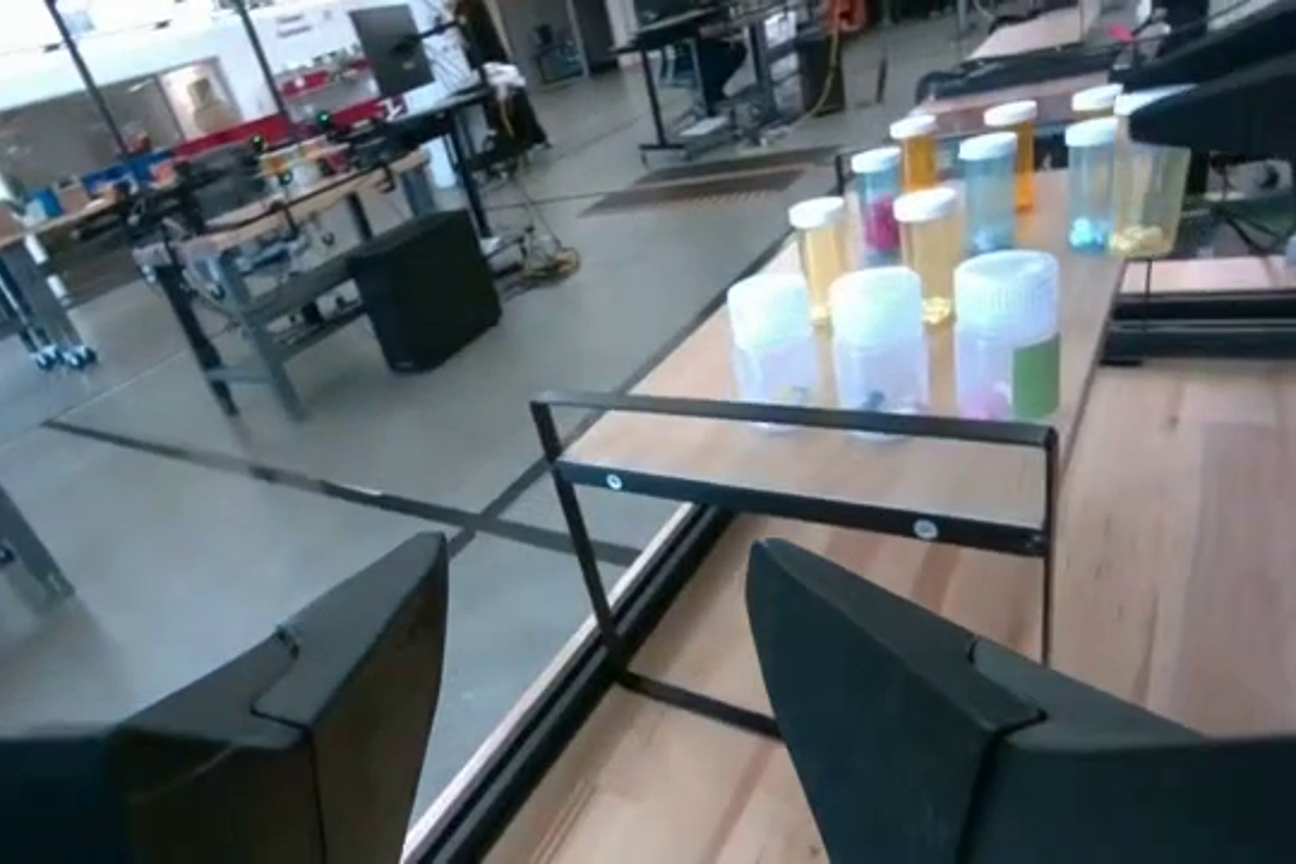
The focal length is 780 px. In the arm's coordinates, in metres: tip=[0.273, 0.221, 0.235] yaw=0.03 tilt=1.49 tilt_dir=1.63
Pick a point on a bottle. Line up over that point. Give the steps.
Bottle: at (1004, 279)
Spot straight below the gripper: below the image
Error right in the image ≈ 0.137 m
Error up in the image ≈ 0.162 m
Image right, in the arm's axes = (cos(yaw), sin(yaw)) = (cos(0.03), sin(0.03)) = (1.000, 0.030)
Image up, in the arm's axes = (-sin(yaw), cos(yaw)) = (-0.030, 1.000)
Move = error right × image right + error up × image up = 0.137 × (1.000, 0.030) + 0.162 × (-0.030, 1.000) = (0.132, 0.166) m
Target = tip + move = (0.273, 0.221) + (0.132, 0.166) = (0.405, 0.387) m
Length of the move = √(0.132² + 0.166²) = 0.212 m
Lined up before moving (within 0.02 m)? 0.212 ≥ 0.02, so no
